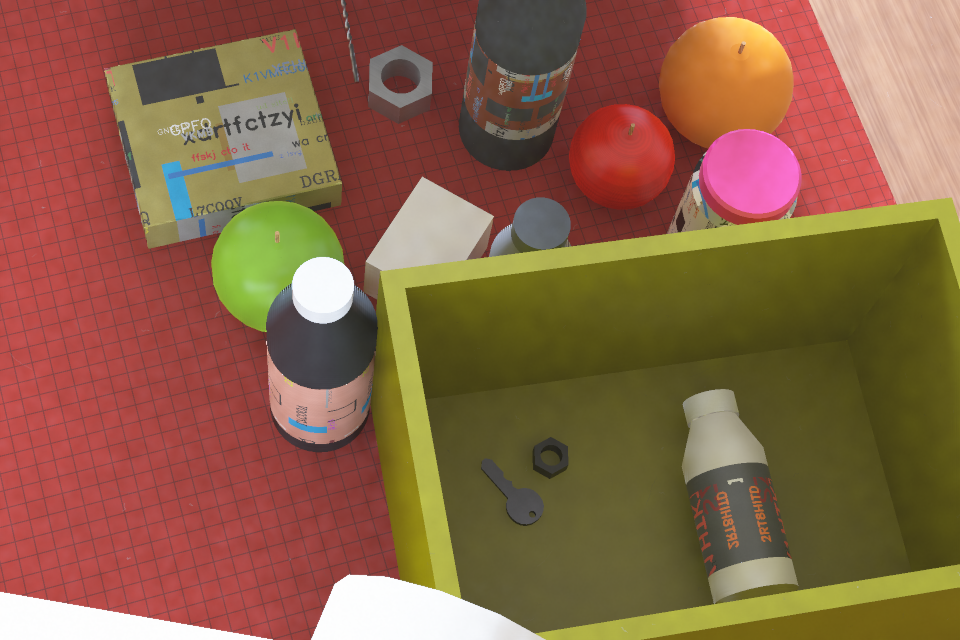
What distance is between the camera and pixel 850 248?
93.6cm

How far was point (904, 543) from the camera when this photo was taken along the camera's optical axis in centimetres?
102.5

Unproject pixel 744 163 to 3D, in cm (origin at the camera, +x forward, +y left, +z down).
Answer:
(99.2, -14.7, -8.7)

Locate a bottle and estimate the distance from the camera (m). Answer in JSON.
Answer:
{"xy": [734, 503], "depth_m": 0.977}

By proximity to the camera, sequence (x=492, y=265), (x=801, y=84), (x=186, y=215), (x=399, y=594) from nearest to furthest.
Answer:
(x=399, y=594)
(x=492, y=265)
(x=186, y=215)
(x=801, y=84)

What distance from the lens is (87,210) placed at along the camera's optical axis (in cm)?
106.3

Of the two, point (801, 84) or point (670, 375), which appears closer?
point (670, 375)

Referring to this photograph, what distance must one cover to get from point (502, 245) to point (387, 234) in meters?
0.100

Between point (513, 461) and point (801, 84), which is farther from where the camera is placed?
point (801, 84)

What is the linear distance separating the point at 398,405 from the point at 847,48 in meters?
1.505

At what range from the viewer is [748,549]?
967mm

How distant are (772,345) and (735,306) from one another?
0.082m

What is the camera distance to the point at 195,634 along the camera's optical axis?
0.675 meters

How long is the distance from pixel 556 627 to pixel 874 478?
8.25 inches

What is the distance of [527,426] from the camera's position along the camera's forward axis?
1.033 m

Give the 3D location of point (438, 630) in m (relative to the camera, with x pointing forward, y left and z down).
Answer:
(0.604, 0.014, 0.105)

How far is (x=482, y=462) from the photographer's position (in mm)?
1019

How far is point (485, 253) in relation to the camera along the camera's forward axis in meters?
1.076
